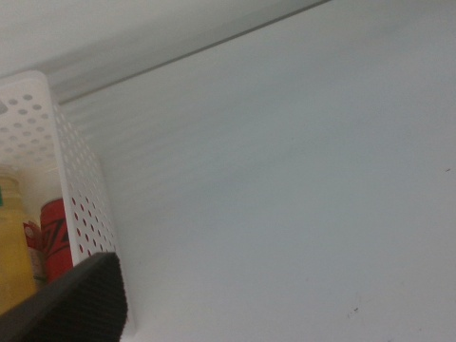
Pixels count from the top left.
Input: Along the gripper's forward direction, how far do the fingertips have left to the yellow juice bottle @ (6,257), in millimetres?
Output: 256
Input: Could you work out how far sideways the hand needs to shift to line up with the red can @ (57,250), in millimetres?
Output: left: 210
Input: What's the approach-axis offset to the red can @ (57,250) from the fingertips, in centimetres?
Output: 25.9
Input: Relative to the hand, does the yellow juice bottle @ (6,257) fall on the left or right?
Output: left
